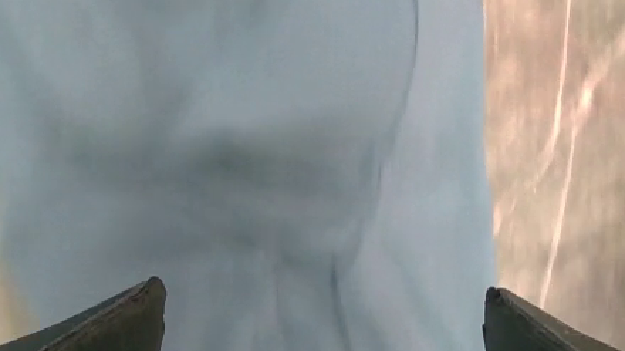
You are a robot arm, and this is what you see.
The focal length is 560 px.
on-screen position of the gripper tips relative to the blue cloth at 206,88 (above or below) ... below
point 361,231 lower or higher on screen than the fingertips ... higher
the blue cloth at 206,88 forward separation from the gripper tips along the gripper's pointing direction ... 5 in
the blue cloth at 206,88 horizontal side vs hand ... left
